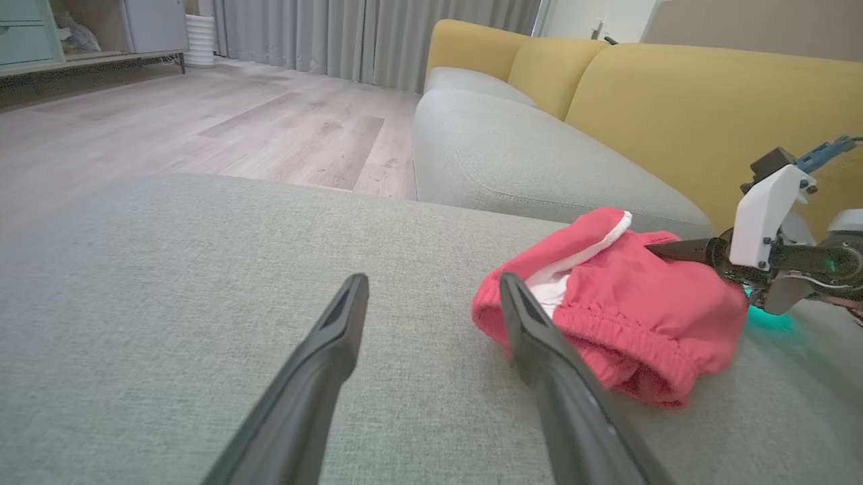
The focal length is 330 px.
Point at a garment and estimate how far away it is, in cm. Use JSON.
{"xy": [645, 310], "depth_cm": 16.3}
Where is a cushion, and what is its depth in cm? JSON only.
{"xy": [504, 160], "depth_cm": 64.2}
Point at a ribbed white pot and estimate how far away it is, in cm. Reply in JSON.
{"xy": [199, 24], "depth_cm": 231.7}
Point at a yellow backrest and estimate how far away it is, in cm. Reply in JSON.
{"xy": [693, 108], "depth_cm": 81.0}
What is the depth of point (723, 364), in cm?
15.8
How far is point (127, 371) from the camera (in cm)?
15.1
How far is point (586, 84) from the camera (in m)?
1.369
